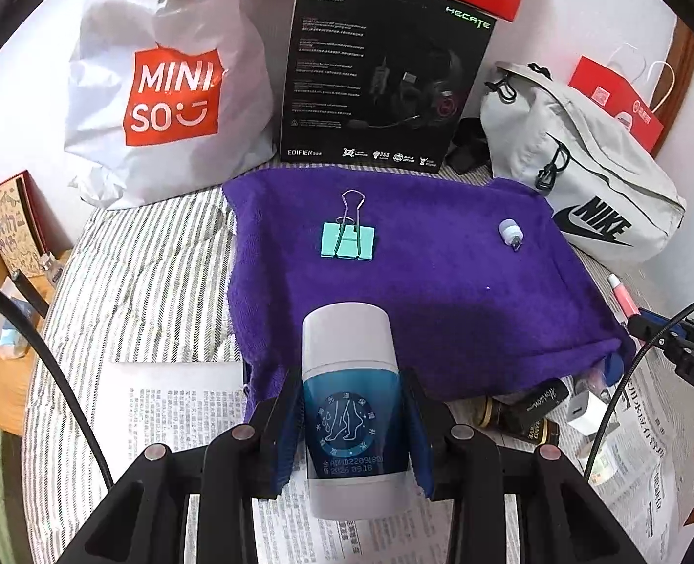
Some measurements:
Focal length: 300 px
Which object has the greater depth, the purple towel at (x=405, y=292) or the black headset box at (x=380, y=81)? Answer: black headset box
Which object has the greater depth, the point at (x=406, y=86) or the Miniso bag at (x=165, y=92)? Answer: point at (x=406, y=86)
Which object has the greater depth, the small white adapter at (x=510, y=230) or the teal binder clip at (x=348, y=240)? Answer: small white adapter
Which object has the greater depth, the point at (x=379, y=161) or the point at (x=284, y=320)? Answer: point at (x=379, y=161)
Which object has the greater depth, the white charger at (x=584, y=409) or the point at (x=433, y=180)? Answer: point at (x=433, y=180)
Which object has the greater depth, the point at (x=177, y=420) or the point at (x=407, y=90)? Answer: point at (x=407, y=90)
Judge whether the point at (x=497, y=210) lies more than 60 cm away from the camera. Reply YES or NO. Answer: NO.
